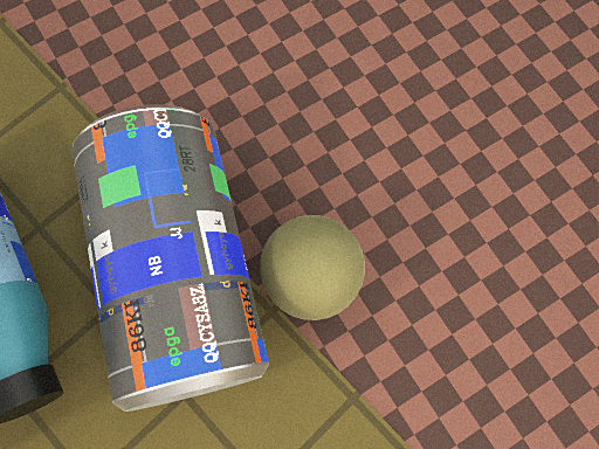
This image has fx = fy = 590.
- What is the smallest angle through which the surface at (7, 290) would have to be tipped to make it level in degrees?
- 44 degrees
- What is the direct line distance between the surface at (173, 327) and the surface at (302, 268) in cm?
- 5.9 cm
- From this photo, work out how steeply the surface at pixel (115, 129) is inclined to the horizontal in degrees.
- 11 degrees
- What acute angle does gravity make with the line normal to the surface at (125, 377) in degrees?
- 39 degrees
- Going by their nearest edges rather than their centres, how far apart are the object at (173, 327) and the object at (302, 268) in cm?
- 0.6 cm
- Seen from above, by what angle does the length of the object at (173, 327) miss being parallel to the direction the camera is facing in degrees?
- 17 degrees
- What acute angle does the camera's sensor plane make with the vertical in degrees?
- 74 degrees
